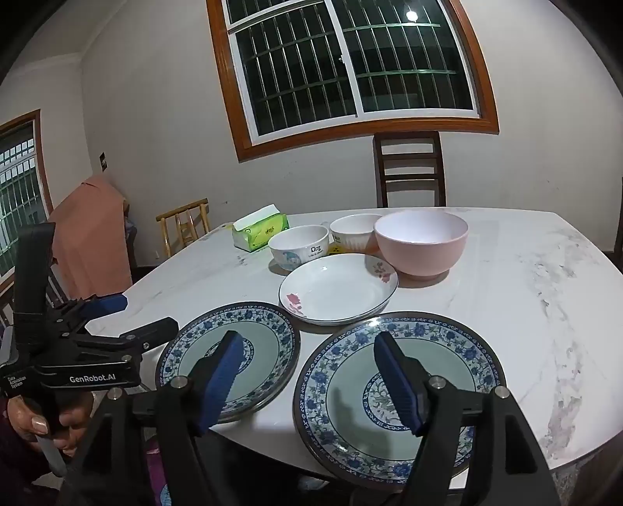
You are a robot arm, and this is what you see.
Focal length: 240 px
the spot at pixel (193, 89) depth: 114.8 cm
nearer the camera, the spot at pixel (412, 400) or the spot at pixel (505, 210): The spot at pixel (412, 400)
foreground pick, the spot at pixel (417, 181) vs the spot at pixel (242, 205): The spot at pixel (417, 181)
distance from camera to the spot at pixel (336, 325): 29.8 cm
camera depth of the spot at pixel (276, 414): 20.0 cm
